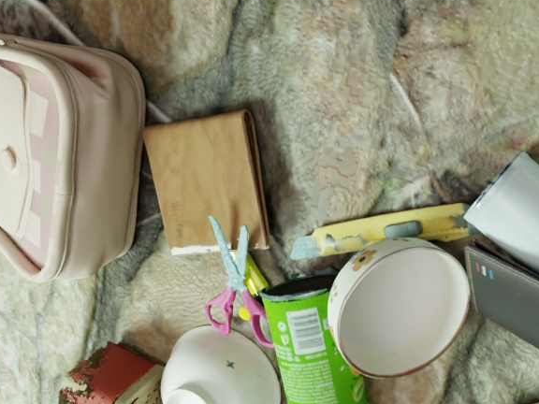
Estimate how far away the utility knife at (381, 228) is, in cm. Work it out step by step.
Opposite edges: (293, 244), (468, 222)
True span parallel to the image plane ≈ 14.1 cm
Span in pixels = √((468 − 293)² + (244 − 222)²) = 176 px
Focal length ≈ 860 px
Distance = focal length × true span ÷ span in pixels = 860 × 14.1 ÷ 176 = 68.9 cm
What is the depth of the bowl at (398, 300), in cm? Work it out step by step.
Opposite edges: (327, 308), (469, 308)
True span parallel to the image plane ≈ 11.0 cm
Span in pixels = 469 − 327 = 142 px
Distance = focal length × true span ÷ span in pixels = 860 × 11.0 ÷ 142 = 66.6 cm
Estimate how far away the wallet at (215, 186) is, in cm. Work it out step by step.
Opposite edges: (195, 118), (216, 250)
True span parallel to the image plane ≈ 11.2 cm
Span in pixels = √((216 − 195)² + (250 − 118)²) = 134 px
Distance = focal length × true span ÷ span in pixels = 860 × 11.2 ÷ 134 = 71.9 cm
